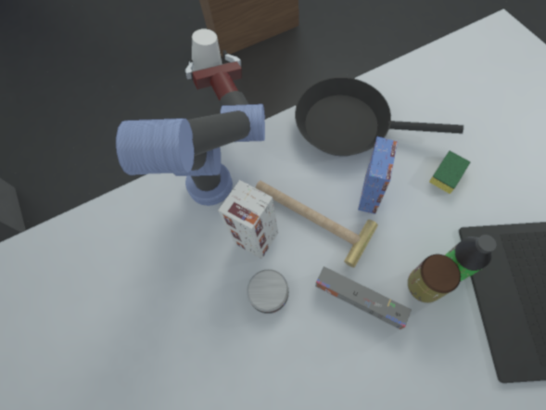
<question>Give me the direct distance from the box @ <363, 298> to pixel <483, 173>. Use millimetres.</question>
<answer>Approximately 437 millimeters</answer>
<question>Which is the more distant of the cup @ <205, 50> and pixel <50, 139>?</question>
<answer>Pixel <50, 139></answer>
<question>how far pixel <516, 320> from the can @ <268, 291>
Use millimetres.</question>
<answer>Approximately 498 millimeters</answer>
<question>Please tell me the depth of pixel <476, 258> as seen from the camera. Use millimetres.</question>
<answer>Approximately 676 millimeters</answer>
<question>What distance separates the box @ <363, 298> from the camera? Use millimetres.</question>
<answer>Approximately 765 millimeters</answer>
